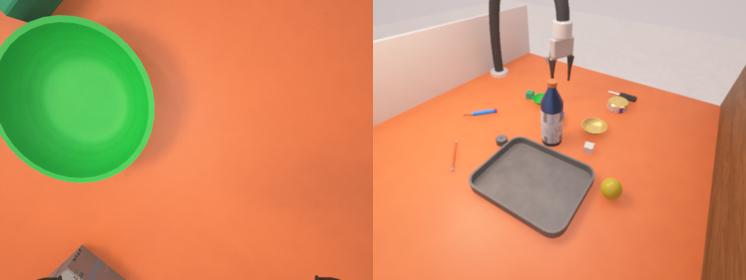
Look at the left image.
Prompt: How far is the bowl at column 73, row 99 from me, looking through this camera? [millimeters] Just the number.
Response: 149

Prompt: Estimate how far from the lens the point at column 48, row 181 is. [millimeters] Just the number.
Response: 167

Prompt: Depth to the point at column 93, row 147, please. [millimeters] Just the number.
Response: 153

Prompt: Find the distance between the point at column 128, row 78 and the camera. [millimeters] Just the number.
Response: 140

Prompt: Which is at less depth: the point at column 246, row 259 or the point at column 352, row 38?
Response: point at column 352, row 38

